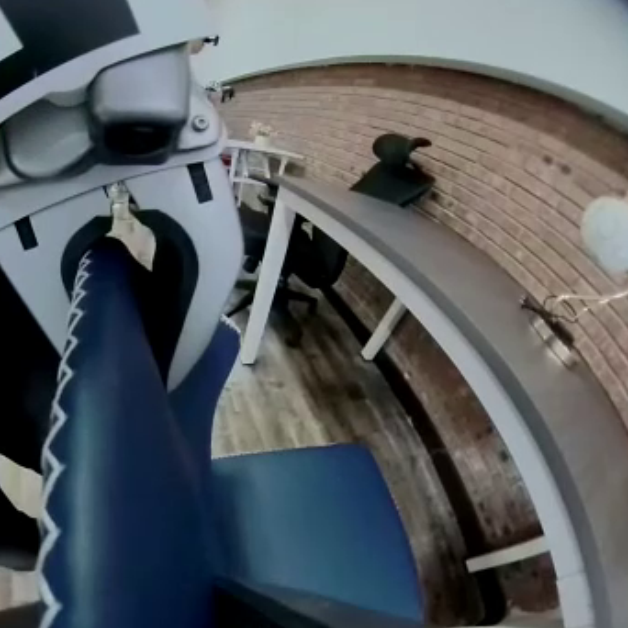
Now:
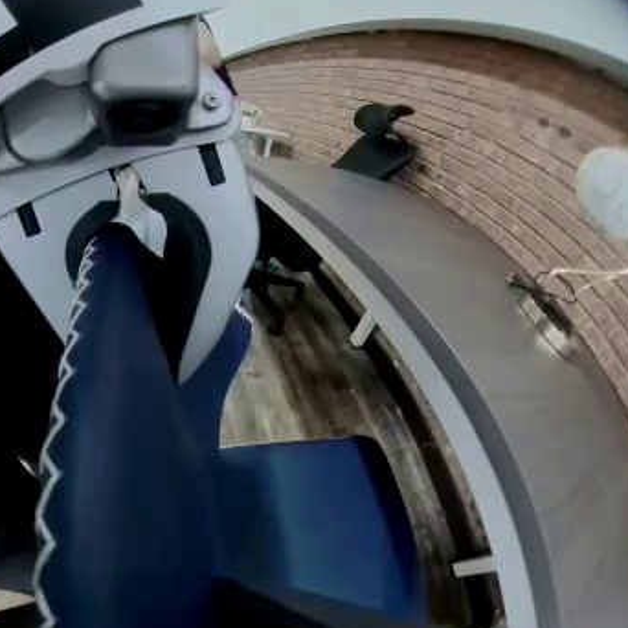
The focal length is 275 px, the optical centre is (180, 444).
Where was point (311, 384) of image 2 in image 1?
[329, 394]
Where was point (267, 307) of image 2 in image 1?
[284, 321]
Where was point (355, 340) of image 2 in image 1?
[366, 354]
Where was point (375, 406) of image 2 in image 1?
[388, 416]
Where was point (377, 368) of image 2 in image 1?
[388, 380]
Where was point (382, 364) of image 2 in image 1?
[393, 376]
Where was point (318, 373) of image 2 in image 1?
[334, 384]
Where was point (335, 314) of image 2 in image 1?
[345, 329]
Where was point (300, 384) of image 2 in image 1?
[319, 394]
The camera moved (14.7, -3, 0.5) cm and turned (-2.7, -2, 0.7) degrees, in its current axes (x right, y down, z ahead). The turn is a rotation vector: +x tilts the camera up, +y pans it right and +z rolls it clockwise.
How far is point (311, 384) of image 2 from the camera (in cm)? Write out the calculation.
In image 1: (329, 394)
Lens distortion: too large to triangulate
Estimated depth ~ 108.9 cm
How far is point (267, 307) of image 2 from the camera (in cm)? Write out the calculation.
In image 1: (284, 321)
Lens distortion: too large to triangulate
Estimated depth ~ 123.2 cm
